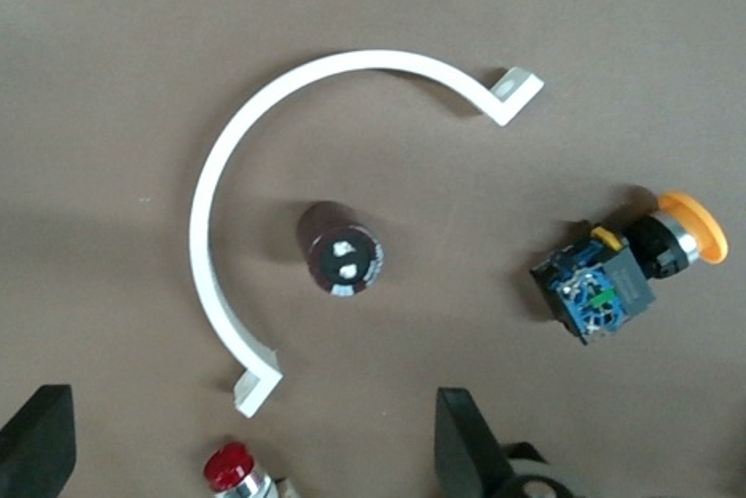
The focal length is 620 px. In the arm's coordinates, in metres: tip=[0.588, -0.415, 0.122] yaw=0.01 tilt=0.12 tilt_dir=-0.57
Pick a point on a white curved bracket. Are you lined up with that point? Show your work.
White curved bracket: pixel (517, 86)
Spot straight below the gripper: (243, 279)
Error right in the picture ≈ 0.121 m
Error up in the picture ≈ 0.088 m
Picture right, in the arm's axes = (cos(yaw), sin(yaw)) = (cos(0.01), sin(0.01)) = (1.000, 0.010)
Picture up, in the arm's axes = (-sin(yaw), cos(yaw)) = (-0.010, 1.000)
Move = error right × picture right + error up × picture up = 0.121 × (1.000, 0.010) + 0.088 × (-0.010, 1.000) = (0.120, 0.089) m
Goal = tip + move = (0.588, -0.415) + (0.120, 0.089) = (0.708, -0.326) m
Length of the move = √(0.120² + 0.089²) = 0.149 m
Lined up (within 0.02 m)? 0.149 ≥ 0.02, so no
